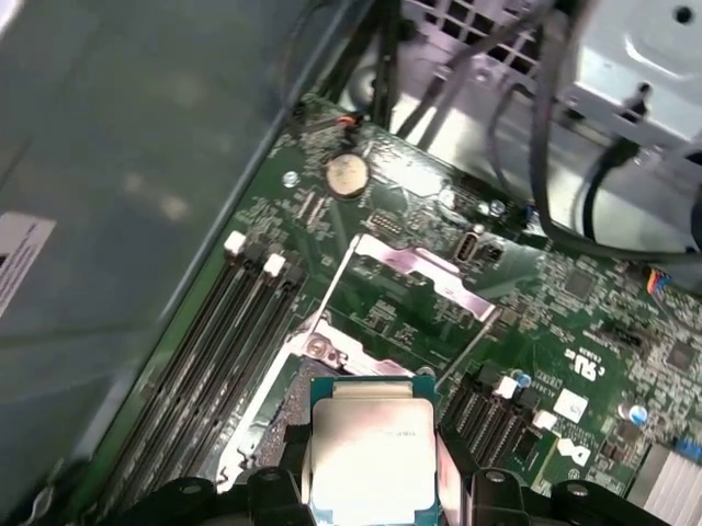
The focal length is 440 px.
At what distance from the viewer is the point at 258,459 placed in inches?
7.86

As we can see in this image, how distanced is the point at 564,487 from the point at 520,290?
0.116 metres

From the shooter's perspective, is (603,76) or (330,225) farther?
(330,225)

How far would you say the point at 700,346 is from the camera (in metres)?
0.205

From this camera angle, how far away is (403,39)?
0.774ft

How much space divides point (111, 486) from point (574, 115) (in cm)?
29.4

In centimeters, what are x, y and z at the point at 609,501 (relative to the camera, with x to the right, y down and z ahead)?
(5.9, 5.3, 9.8)

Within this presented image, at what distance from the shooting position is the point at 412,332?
0.677ft

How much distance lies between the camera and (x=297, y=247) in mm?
210

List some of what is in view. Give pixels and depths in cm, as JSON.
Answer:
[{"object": "cpu", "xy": [372, 454], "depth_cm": 15.0}]

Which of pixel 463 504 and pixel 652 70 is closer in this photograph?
pixel 463 504

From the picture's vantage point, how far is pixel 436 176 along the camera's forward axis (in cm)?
21.2

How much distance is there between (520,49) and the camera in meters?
0.207

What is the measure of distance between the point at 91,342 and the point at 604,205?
0.242 m

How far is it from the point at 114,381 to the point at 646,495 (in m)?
0.241

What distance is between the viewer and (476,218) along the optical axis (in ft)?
0.691

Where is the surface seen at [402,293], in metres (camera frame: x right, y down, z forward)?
(0.025, 0.012, 0.208)

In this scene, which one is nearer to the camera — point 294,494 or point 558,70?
point 294,494
